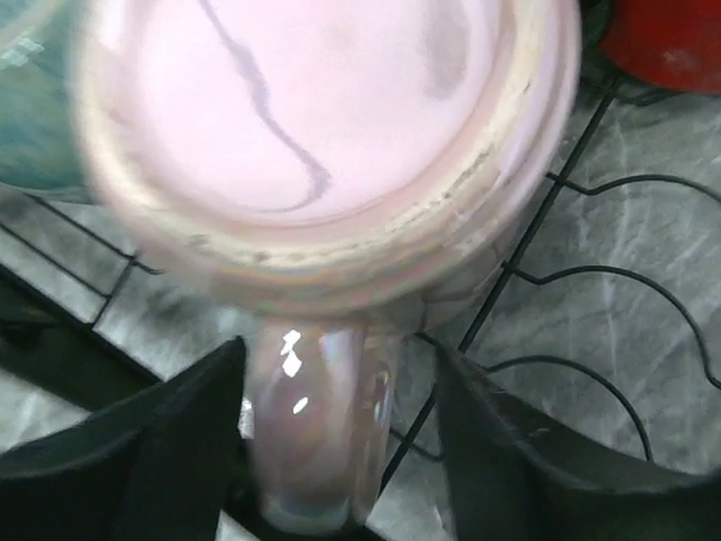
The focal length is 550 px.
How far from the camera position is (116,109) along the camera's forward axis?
8.8 cm

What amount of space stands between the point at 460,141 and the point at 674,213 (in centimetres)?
16.1

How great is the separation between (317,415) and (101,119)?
0.208ft

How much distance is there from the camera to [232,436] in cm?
13.4

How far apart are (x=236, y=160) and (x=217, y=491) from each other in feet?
0.252

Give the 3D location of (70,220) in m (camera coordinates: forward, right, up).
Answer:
(0.250, -0.133, 0.023)

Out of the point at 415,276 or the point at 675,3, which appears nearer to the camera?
the point at 415,276

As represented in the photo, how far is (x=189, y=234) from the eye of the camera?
0.085 meters

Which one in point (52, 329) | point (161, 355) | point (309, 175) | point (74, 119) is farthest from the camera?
point (161, 355)

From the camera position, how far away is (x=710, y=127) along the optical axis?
0.204 m

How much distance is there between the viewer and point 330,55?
82 mm

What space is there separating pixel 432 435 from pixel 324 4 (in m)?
0.165

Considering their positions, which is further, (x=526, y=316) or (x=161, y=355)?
(x=161, y=355)

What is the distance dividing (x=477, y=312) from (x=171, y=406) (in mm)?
137

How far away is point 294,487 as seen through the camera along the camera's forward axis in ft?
0.358

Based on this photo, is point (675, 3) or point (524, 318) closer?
point (675, 3)

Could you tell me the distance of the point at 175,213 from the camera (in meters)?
0.085

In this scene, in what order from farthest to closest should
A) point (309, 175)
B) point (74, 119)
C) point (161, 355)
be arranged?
point (161, 355)
point (74, 119)
point (309, 175)

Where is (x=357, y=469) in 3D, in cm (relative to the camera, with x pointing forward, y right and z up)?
(11.0, -0.1, -4.1)

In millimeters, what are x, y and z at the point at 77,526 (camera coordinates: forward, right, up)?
(63, -33, -30)

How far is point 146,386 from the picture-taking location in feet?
0.624

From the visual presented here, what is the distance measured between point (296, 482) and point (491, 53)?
86 millimetres

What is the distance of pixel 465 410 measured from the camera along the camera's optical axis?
103mm
